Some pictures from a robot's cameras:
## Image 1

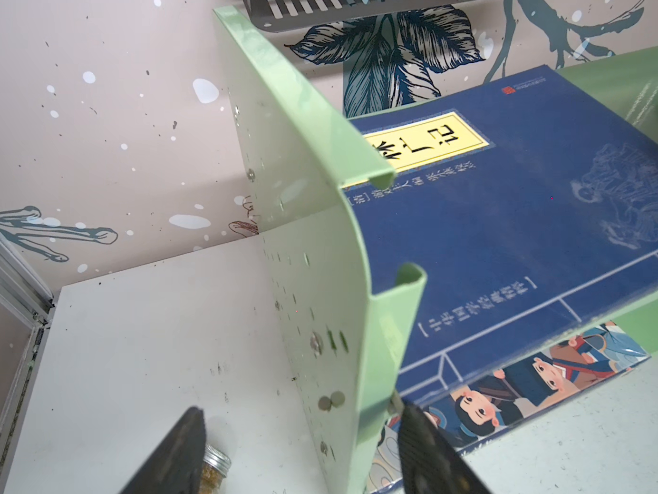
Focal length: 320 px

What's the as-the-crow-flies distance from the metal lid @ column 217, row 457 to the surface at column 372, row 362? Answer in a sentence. My estimate is 12.0in.
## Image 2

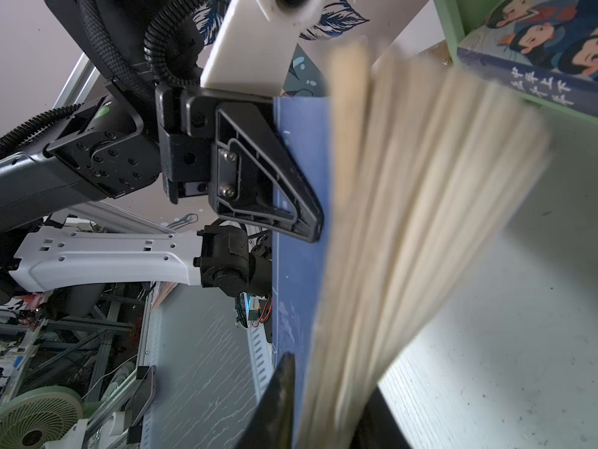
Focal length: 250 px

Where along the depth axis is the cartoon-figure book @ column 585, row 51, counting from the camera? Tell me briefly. Approximately 5.2in.
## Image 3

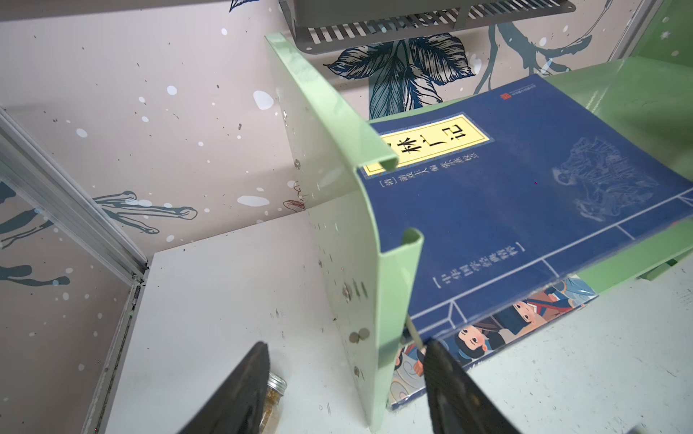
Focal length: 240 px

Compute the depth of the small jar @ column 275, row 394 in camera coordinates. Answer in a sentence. It's about 11.9in away.
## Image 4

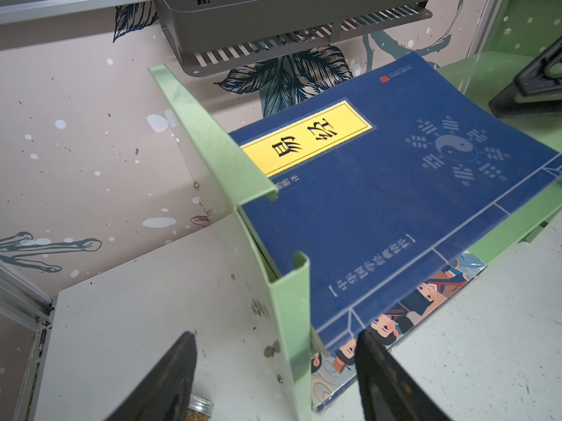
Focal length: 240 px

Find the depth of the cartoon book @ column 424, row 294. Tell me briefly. About 10.0in.
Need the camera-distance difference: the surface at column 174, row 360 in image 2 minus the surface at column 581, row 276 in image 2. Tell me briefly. by 16.3in
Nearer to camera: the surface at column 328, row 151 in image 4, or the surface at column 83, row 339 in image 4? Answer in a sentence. The closer one is the surface at column 328, row 151 in image 4.
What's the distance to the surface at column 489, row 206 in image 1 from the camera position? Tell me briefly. Looks like 5.8in.
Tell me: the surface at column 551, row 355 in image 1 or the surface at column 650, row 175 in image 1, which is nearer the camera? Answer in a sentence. It looks like the surface at column 650, row 175 in image 1 is nearer.
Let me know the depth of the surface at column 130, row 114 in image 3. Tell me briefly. Close to 14.9in.
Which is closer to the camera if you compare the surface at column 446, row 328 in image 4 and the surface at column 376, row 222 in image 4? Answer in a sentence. I'd say the surface at column 376, row 222 in image 4.
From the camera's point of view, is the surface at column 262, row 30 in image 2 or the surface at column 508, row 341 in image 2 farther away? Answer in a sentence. That would be the surface at column 508, row 341 in image 2.
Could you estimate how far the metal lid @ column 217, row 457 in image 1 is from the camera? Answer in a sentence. The metal lid @ column 217, row 457 in image 1 sits about 12.1in away.
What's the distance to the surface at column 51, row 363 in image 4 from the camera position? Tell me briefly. 14.9in from the camera.
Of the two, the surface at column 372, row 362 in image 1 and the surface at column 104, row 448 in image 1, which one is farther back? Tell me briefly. The surface at column 104, row 448 in image 1.
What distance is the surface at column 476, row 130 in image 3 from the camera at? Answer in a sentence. That's 6.7in.
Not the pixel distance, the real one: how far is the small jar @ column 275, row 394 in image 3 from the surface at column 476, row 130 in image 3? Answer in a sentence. I'd say 13.6in.
